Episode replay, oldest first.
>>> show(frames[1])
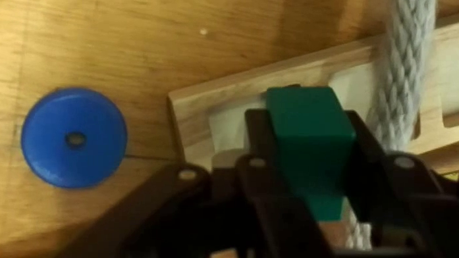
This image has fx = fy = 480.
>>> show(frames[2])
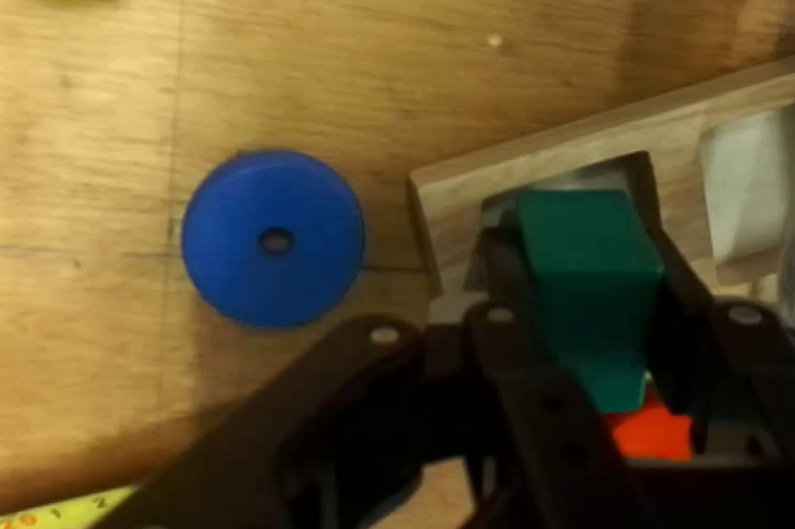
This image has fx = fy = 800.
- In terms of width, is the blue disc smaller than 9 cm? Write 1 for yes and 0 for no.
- 1
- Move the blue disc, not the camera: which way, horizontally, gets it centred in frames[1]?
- Right.
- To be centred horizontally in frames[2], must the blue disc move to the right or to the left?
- Right.
